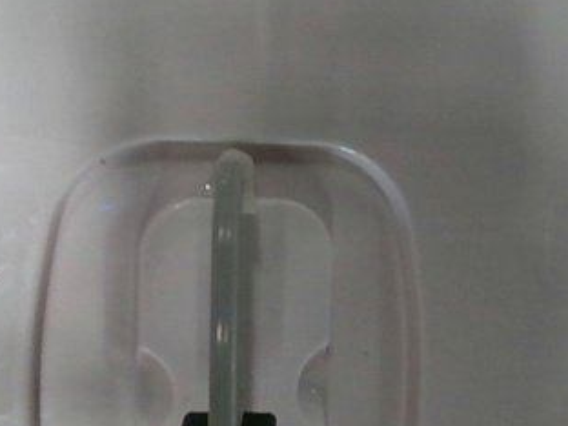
Input: How far into the scene is pixel (224,290), counting from the camera? Reply in plain English.
Output: The picture puts pixel (224,290) at a depth of 16.7 centimetres.
Input: Tell me the distance from the viewpoint to pixel (148,162). Reply in plain English.
Output: The distance between the lens and pixel (148,162) is 18.1 centimetres.
Input: Please tell me the depth of pixel (86,310) as seen from the camera. Reply in plain English.
Output: The z-distance from the camera to pixel (86,310) is 17.9 centimetres.
Input: Let me check the distance from pixel (525,230) to pixel (439,26). Reply in plain English.
Output: The distance of pixel (525,230) from pixel (439,26) is about 6.1 centimetres.
Input: For the log: distance between pixel (148,162) and pixel (239,172)? Reply in plain English.
Output: Measured point to point, pixel (148,162) and pixel (239,172) are 2.5 centimetres apart.
Input: What's the distance between pixel (86,310) and pixel (224,290)? Reply in plain English.
Output: The direct distance between pixel (86,310) and pixel (224,290) works out to 3.9 centimetres.
